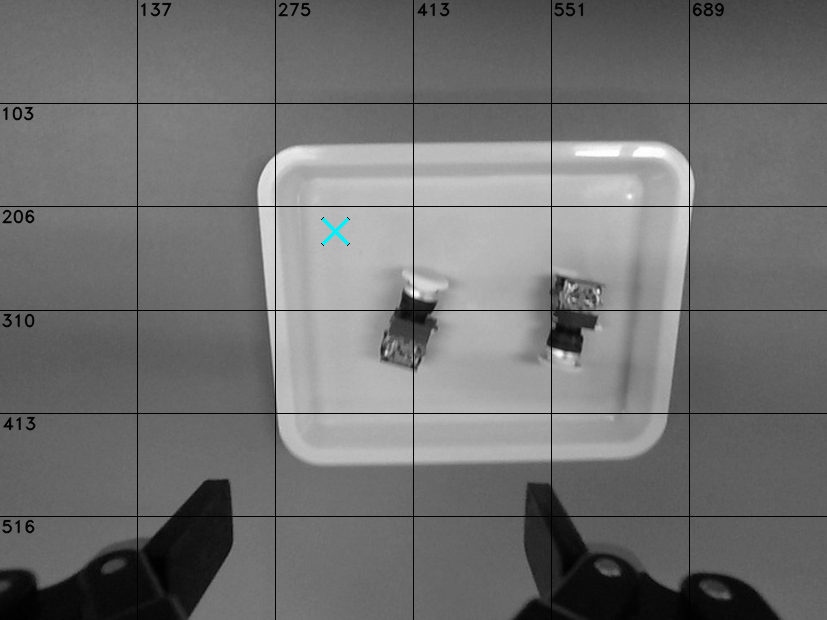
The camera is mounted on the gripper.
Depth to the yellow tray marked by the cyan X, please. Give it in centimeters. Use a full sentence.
Relative to the camera, the yellow tray marked by the cyan X sits at a depth of 41.4 centimetres.
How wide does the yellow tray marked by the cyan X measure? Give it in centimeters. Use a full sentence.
The physical width of the yellow tray marked by the cyan X comes out to 33.8 centimetres.
